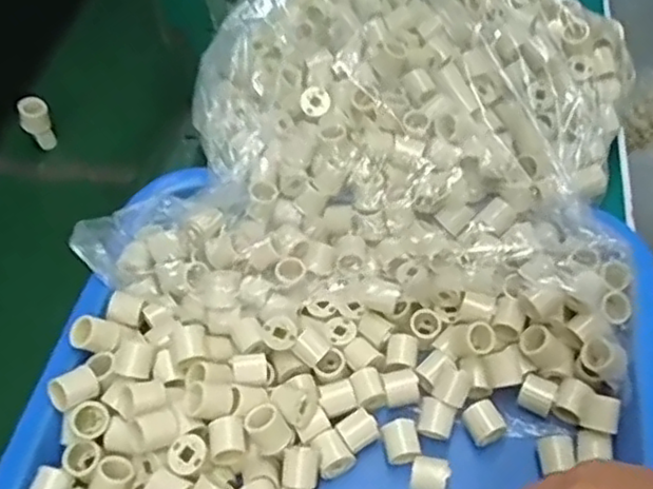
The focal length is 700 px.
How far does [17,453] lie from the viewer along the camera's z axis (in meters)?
0.387

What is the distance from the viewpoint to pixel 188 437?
37.3cm

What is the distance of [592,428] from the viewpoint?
14.72 inches

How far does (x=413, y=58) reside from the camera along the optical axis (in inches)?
19.00

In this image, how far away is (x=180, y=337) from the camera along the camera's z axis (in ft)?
1.314

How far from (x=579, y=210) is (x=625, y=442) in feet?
0.427

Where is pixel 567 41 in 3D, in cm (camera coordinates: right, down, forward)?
(16.8, -14.1, 47.0)

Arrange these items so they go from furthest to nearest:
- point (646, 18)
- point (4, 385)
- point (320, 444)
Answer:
point (646, 18)
point (4, 385)
point (320, 444)

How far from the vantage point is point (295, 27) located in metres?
0.531

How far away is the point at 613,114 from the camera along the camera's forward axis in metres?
0.470

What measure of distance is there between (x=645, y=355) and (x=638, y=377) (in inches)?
0.50

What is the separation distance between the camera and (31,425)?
394 mm

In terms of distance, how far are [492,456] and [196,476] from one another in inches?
6.32

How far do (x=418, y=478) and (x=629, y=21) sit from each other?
1278 millimetres

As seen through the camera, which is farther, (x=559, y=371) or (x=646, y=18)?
(x=646, y=18)

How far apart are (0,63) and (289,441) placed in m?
0.599

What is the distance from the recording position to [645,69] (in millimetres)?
1383

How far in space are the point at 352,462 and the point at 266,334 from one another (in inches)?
3.34

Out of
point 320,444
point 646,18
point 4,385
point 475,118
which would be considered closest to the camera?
point 320,444

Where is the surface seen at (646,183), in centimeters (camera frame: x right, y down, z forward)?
(51.7, -9.8, 108.6)

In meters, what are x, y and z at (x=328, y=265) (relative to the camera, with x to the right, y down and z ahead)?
(0.003, 0.013, 0.442)

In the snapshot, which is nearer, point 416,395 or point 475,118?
point 416,395

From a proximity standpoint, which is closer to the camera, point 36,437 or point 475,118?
point 36,437
